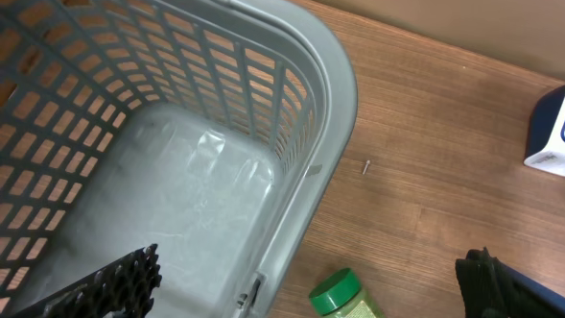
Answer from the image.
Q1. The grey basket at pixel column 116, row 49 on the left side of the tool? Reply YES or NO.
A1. YES

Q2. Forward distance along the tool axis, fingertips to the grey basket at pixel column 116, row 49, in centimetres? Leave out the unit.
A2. 27.2

